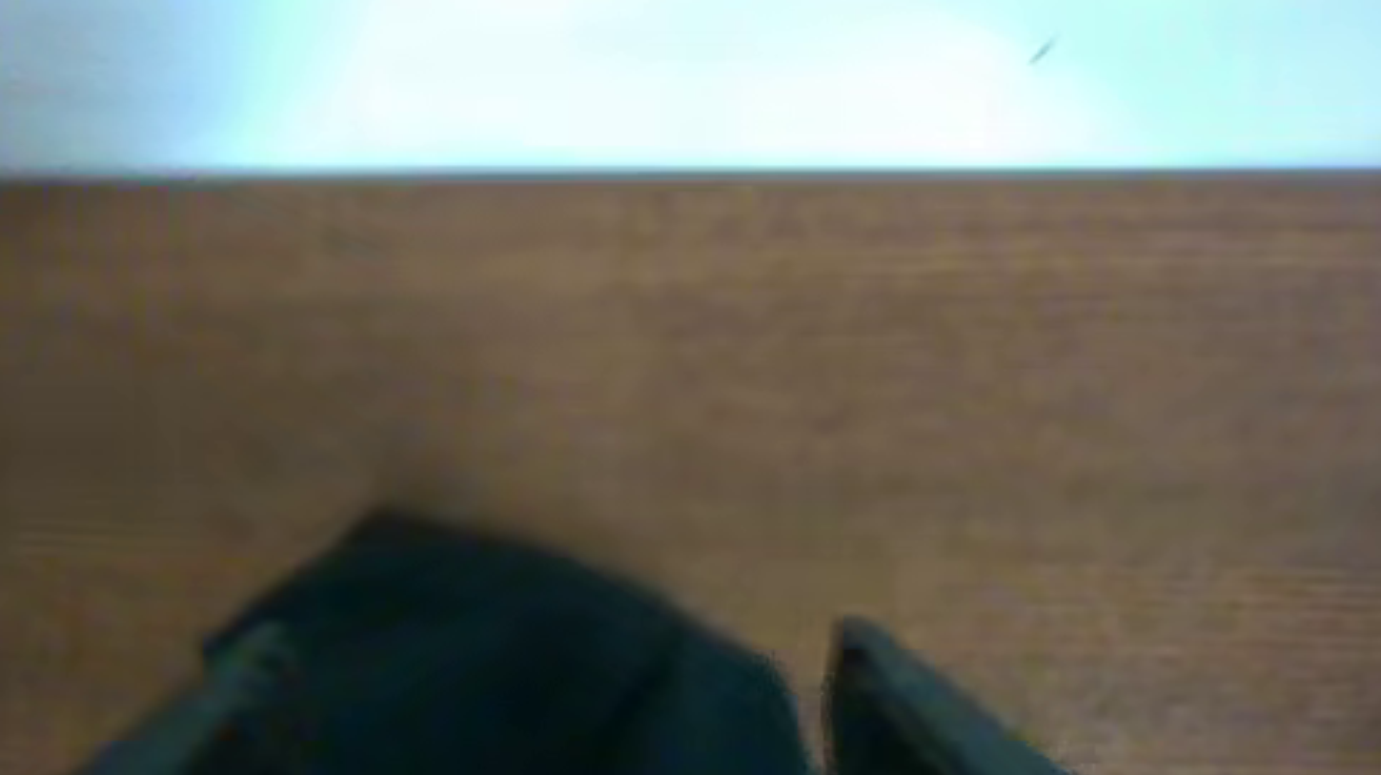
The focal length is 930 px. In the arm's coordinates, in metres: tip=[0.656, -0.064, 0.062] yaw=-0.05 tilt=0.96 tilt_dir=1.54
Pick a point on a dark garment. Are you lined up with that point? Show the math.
Dark garment: at (527, 716)
Where the gripper would land if it went straight down: (574, 732)
Offset right in the picture ≈ -0.007 m
Offset up in the picture ≈ 0.003 m
Picture right, in the arm's axes = (cos(yaw), sin(yaw)) = (cos(-0.05), sin(-0.05)) = (0.999, -0.050)
Picture up, in the arm's axes = (-sin(yaw), cos(yaw)) = (0.050, 0.999)
Move = offset right · picture right + offset up · picture up = -0.007 · (0.999, -0.050) + 0.003 · (0.050, 0.999) = (-0.007, 0.003) m
New position = tip + move = (0.656, -0.064) + (-0.007, 0.003) = (0.649, -0.061) m
Length of the move = √((-0.007)² + 0.003²) = 0.008 m
Lined up (within 0.02 m)? 0.008 < 0.02, so yes
